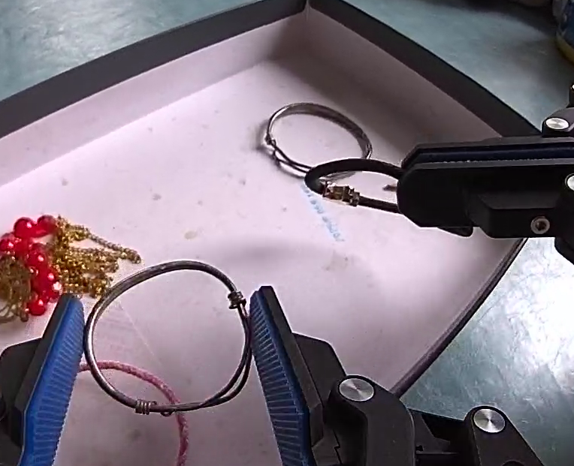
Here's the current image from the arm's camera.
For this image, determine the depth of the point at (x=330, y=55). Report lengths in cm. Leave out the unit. 25.0
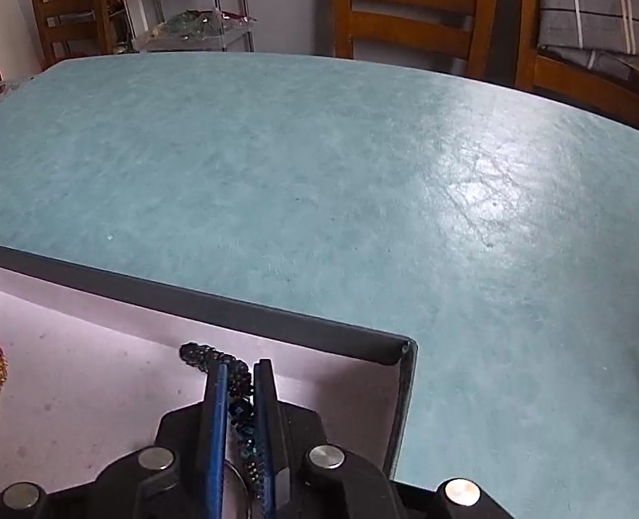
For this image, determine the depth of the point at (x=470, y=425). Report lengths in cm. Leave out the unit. 15.8
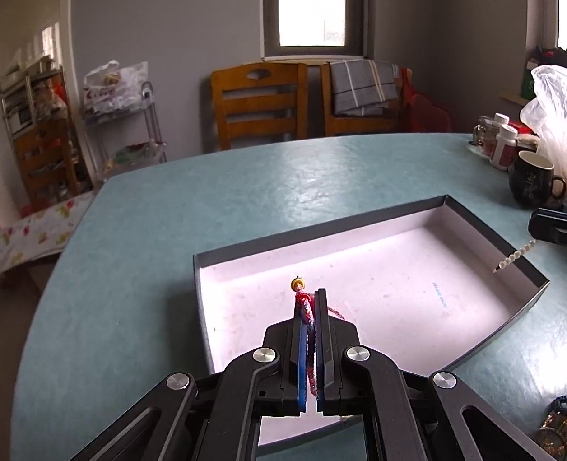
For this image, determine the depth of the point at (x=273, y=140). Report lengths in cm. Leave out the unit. 124.2
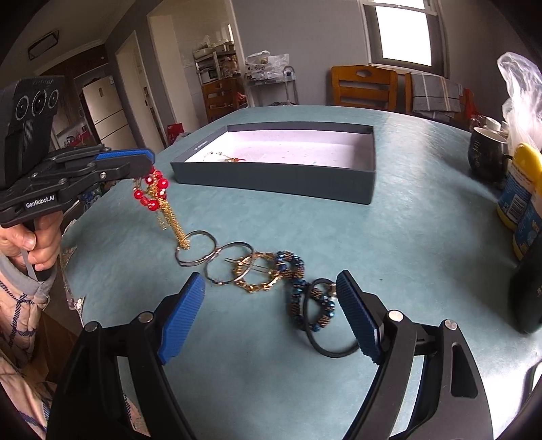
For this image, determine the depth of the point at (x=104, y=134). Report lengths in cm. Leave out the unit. 226.3
